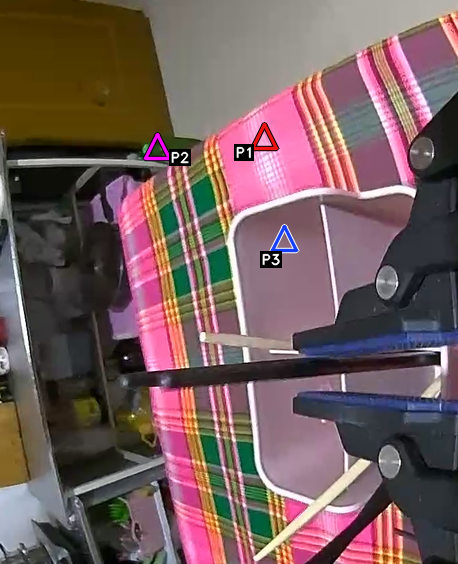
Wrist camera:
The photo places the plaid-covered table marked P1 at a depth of 14.8 inches.
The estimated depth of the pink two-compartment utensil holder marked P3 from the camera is 9.2 inches.
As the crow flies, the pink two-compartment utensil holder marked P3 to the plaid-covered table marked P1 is 7.1 inches.
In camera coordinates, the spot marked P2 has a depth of 54.8 inches.
